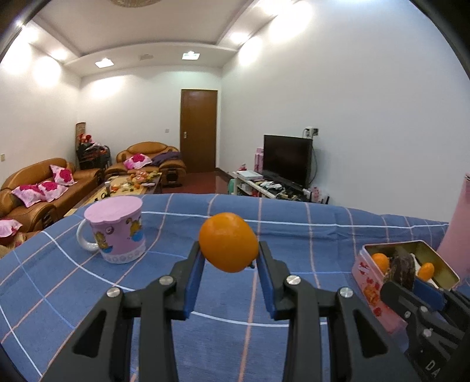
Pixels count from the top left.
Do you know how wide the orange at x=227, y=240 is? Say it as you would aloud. Four centimetres
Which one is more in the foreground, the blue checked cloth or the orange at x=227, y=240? The orange
